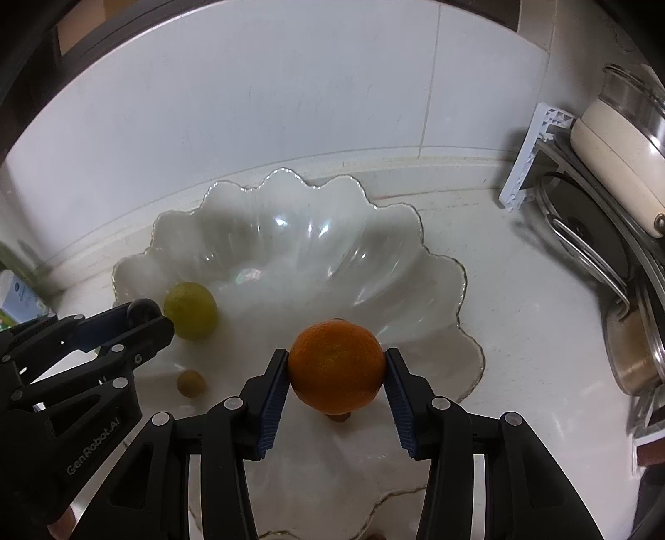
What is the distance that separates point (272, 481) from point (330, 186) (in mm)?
245

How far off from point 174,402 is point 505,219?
42.3 cm

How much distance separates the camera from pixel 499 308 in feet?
0.711

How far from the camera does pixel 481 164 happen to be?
0.280 m

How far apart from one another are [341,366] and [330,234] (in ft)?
0.474

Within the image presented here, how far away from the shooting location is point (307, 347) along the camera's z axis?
0.347 ft

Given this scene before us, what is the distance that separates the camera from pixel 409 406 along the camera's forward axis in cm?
7.5

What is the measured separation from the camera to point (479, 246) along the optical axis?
0.851 feet

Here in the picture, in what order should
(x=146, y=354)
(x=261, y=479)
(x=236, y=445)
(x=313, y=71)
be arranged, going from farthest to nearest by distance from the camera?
(x=313, y=71) > (x=261, y=479) > (x=146, y=354) > (x=236, y=445)

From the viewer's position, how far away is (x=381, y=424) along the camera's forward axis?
162 mm

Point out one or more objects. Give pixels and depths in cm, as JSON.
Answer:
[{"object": "white counter", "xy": [520, 291], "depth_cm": 22.6}, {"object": "orange", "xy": [337, 366], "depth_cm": 10.0}, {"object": "green fruit", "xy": [191, 310], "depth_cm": 17.5}, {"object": "bowl", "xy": [291, 200], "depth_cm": 22.0}]

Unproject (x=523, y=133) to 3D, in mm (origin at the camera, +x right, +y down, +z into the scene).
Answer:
(274, -222, 248)

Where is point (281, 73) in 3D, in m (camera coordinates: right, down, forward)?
(-0.047, -0.183, 0.160)

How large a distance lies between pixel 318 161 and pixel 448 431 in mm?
264

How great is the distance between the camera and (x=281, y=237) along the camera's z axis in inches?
9.11

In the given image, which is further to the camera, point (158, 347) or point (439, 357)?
point (439, 357)

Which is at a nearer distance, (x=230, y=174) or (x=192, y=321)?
(x=192, y=321)

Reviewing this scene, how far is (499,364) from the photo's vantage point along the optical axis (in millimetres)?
188
